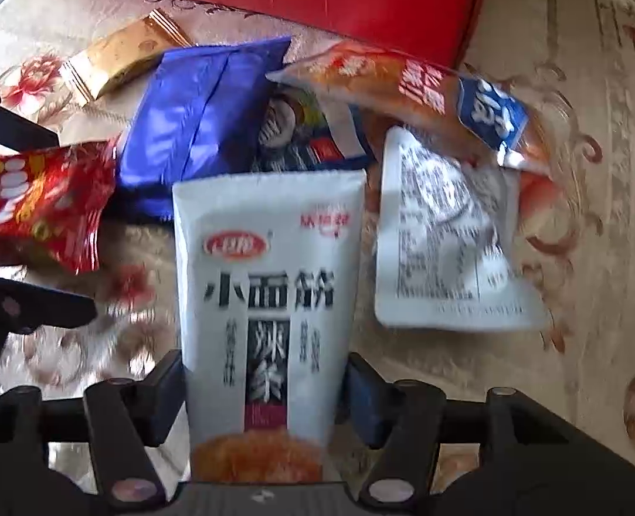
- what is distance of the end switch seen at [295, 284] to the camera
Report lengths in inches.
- No end switch in view, so I can't say.
- Estimate the distance that separates the white packet seen at [267, 262] and the spot at [241, 362]. Report lengths in inches.
- A straight line from the white packet seen at [267, 262] to the spot at [241, 362] would be 1.2 in long.
- How far from the camera would you say the spot at [533, 49] is? Report lengths in inches.
- The spot at [533, 49] has a depth from the camera of 9.3 in.
